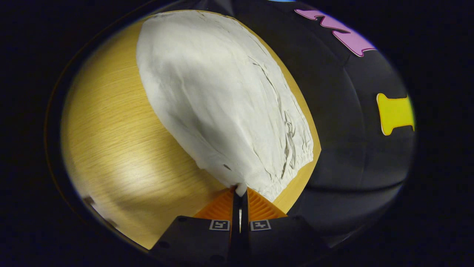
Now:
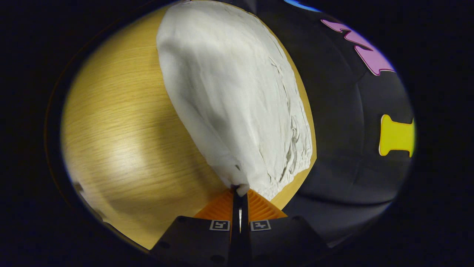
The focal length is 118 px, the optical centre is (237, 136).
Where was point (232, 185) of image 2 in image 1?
[230, 185]
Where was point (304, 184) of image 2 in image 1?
[312, 178]
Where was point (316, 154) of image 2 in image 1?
[319, 145]
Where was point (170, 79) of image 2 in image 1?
[153, 96]
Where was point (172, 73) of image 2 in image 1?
[155, 88]
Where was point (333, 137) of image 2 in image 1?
[333, 125]
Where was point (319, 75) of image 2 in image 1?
[307, 66]
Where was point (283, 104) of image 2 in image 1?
[272, 99]
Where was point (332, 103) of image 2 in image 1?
[325, 92]
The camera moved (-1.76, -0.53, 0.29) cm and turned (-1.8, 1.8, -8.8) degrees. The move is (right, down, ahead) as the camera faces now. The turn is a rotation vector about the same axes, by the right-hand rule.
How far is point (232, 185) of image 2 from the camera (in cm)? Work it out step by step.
Same point in image 1: (230, 185)
Lens distortion: too large to triangulate
Depth by eye ≈ 12.7 cm
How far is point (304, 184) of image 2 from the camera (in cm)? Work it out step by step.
Same point in image 1: (312, 178)
Lens distortion: too large to triangulate
Depth by eye ≈ 47.7 cm
